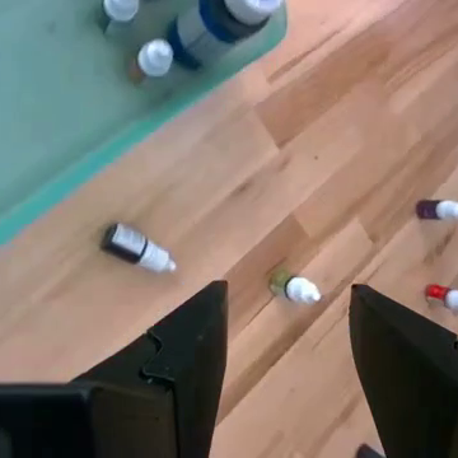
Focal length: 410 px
Along the approach direction, how far is the small white-capped bottle near (290, 286) past the fingertips, in mm?
167
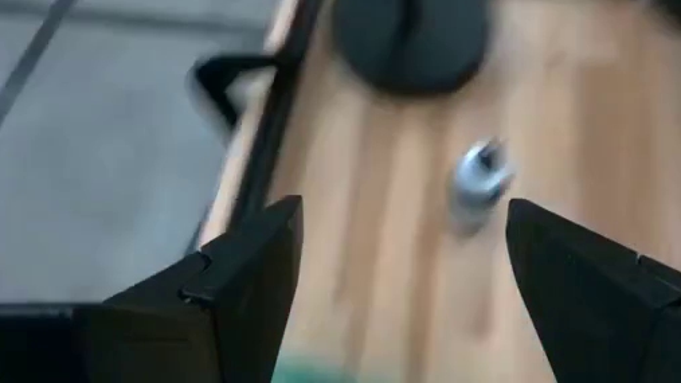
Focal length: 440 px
Along the approach direction, how far is the small bottle past the fingertips, in mm?
141
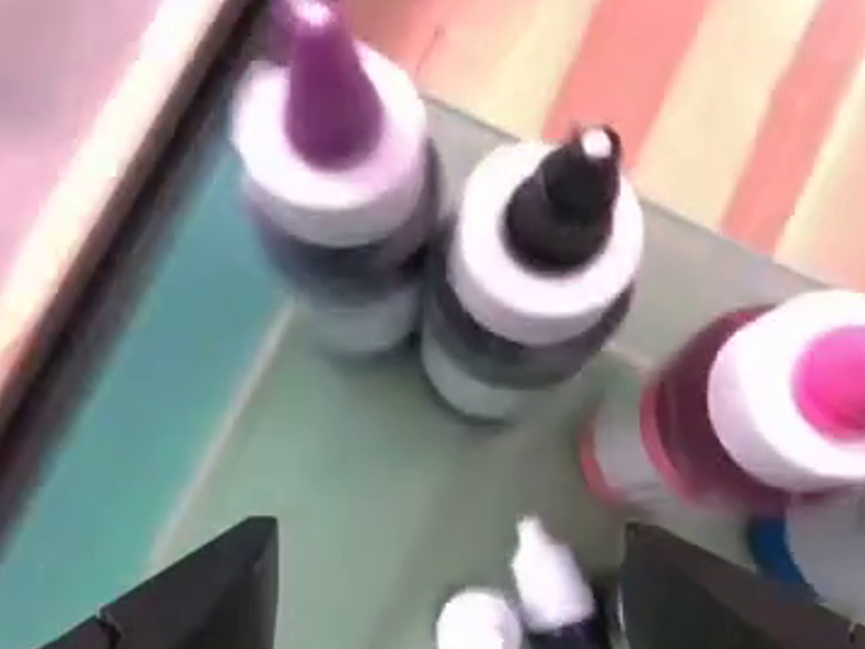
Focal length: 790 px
Along the approach direction, how far is the white cap near (476, 623) past the fingertips, in mm?
43
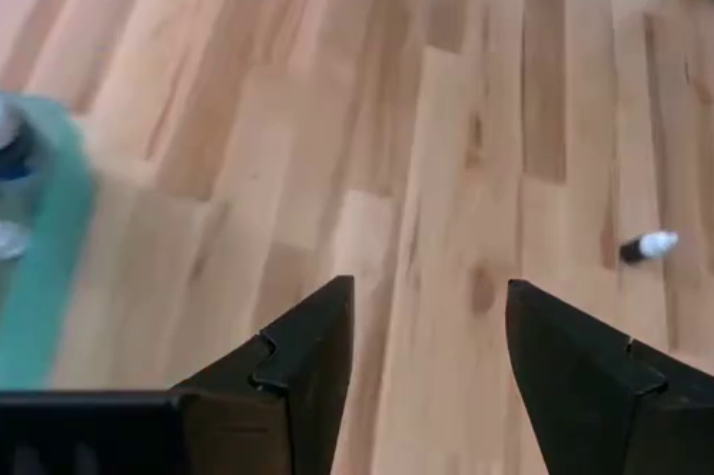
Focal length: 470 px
Along the approach direction, how far is the white bottle cap near (0, 238) past the fingertips, in mm?
123
